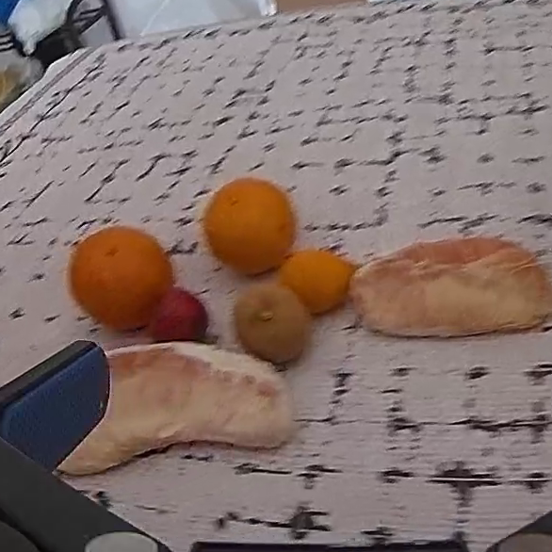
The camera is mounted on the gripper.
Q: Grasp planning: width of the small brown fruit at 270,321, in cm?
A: It measures about 2.6 cm.
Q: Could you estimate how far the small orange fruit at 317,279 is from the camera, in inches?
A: Its depth is about 9.9 in.
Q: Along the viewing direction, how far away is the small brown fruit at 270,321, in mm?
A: It's roughly 229 mm from the lens.
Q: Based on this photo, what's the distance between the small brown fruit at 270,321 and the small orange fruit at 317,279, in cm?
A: Looks like 2.9 cm.
